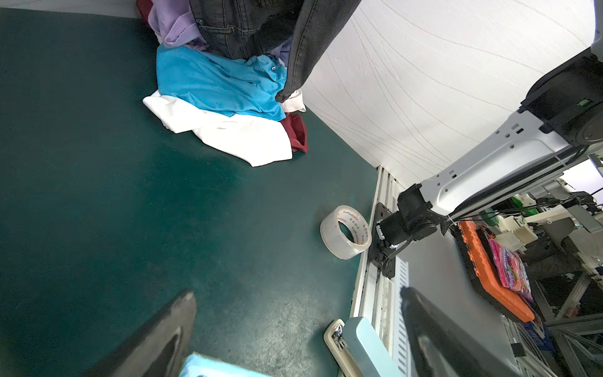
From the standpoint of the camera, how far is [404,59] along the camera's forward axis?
60.0cm

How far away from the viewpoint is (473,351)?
0.202 ft

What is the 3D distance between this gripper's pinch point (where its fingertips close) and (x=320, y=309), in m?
0.287

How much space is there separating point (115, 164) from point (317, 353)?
0.375 meters

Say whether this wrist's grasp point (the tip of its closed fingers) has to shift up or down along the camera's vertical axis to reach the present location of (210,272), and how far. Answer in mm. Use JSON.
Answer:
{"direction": "down", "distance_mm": 60}

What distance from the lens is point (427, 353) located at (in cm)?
8.1

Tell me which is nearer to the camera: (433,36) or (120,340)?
(120,340)

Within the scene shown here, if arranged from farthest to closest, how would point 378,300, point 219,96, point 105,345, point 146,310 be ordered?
point 378,300 → point 219,96 → point 146,310 → point 105,345

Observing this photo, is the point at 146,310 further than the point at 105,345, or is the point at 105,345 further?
the point at 146,310

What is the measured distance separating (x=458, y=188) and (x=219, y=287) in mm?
438

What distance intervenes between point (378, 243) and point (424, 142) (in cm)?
39.5

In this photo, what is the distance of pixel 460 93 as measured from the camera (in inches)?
23.52

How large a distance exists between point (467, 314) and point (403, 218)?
1.121ft

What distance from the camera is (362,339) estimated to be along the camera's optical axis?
0.892ft

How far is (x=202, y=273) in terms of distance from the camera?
0.276m

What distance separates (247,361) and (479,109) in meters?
0.784

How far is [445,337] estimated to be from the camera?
6.9cm

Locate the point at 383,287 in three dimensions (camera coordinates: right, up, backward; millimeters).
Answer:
(179, -206, -446)

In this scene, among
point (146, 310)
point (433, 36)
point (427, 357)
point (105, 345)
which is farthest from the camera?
point (433, 36)

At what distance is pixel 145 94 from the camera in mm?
379

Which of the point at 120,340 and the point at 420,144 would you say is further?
the point at 420,144

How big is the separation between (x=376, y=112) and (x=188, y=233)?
0.644 m

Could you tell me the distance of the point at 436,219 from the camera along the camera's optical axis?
44.5 cm

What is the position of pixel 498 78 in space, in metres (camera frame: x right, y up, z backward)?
(0.524, 0.260, -0.552)

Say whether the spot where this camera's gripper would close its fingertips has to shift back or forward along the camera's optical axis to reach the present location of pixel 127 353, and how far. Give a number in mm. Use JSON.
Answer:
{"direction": "back", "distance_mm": 34}

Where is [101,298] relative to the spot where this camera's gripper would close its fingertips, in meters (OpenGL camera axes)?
(-0.200, -0.057, -0.119)

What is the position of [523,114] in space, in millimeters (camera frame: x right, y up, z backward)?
(349, 101, -327)
